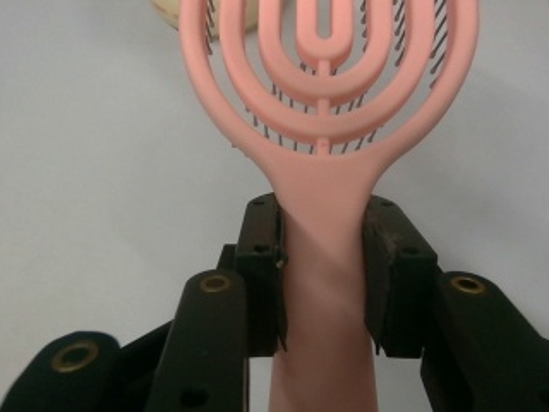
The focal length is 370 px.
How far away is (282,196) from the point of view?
0.250ft

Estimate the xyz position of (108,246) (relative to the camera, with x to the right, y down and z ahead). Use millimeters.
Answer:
(-90, 22, 205)

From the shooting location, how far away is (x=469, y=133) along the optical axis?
211 mm

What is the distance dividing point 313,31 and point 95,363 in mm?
73

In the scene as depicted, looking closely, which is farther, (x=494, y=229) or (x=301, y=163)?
(x=494, y=229)

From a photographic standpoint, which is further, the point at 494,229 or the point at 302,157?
the point at 494,229

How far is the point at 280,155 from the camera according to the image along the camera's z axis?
0.08 meters

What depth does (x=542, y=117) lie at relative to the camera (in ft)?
0.69

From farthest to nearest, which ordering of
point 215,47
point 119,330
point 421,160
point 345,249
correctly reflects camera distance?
point 215,47 > point 421,160 > point 119,330 > point 345,249

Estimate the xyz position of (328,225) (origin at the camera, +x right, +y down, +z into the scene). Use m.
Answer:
(0.011, 0.004, 0.076)

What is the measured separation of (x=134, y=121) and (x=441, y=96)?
20.3 cm

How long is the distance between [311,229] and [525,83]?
219 millimetres

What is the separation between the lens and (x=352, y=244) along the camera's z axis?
76 mm

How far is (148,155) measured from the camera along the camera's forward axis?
0.22 m

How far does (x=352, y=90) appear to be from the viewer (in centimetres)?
7.7

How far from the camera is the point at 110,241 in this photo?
0.675ft

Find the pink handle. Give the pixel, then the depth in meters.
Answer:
[323,249], 0.076 meters

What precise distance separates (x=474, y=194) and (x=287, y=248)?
16.0cm
